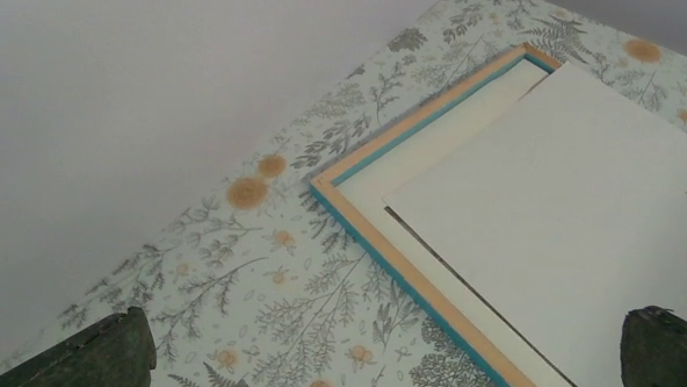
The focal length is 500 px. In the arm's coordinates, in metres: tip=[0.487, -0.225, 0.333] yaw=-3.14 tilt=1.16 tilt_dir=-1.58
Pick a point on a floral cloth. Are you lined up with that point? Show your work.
Floral cloth: at (301, 349)
Where the gripper would land, going straight down: below the image
Gap right in the image ≈ -0.063 m
Gap up in the image ≈ 0.115 m
Image right, in the arm's axes = (cos(yaw), sin(yaw)) = (cos(-3.14), sin(-3.14)) = (-1.000, -0.002)
Image up, in the arm's axes = (-sin(yaw), cos(yaw)) = (0.002, -1.000)
Move = gap right · image right + gap up · image up = -0.063 · (-1.000, -0.002) + 0.115 · (0.002, -1.000) = (0.063, -0.115) m
Goal = tip + move = (0.487, -0.225) + (0.063, -0.115) = (0.550, -0.340) m
Distance to move = √(0.063² + (-0.115)²) = 0.131 m
Lined up (within 0.02 m)? 0.131 ≥ 0.02, so no
